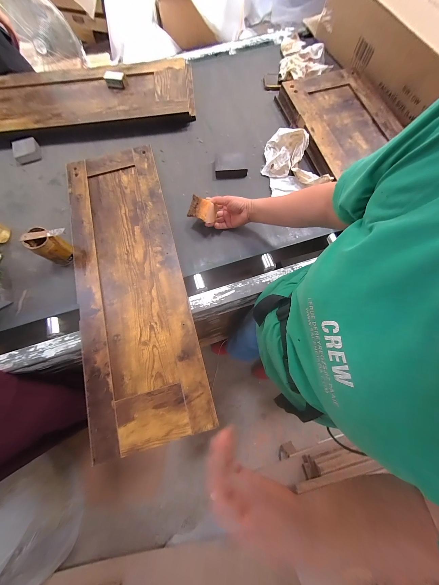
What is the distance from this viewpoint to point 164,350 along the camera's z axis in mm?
460

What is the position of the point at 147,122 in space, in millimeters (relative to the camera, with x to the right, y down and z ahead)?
(-236, -554, 620)

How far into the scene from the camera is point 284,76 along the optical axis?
0.662 m

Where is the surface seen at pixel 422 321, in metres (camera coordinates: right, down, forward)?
(0.156, 0.022, 0.146)

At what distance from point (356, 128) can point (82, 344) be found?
968 mm

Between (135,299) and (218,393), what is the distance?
2.847 ft

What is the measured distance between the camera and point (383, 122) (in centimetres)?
56.5

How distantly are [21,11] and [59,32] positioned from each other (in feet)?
1.040

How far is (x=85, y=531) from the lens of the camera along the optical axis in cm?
90.0

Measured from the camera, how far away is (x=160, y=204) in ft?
1.833

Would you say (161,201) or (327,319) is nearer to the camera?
(327,319)

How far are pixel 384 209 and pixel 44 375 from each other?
0.840 m

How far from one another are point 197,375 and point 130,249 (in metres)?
0.380

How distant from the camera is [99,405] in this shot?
42.2cm

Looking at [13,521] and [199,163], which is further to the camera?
[13,521]

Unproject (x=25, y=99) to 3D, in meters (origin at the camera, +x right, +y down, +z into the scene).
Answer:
(-0.643, -0.640, 0.632)

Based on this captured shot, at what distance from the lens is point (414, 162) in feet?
0.530

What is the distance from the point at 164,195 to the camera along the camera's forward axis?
0.571 m

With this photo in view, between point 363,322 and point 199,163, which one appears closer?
point 363,322

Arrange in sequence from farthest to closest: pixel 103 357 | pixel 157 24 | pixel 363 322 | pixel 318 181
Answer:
pixel 157 24, pixel 318 181, pixel 103 357, pixel 363 322

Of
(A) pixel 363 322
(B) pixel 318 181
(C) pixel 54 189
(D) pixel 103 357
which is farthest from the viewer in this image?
(C) pixel 54 189

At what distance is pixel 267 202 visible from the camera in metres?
0.452

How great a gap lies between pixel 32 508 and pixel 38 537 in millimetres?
120
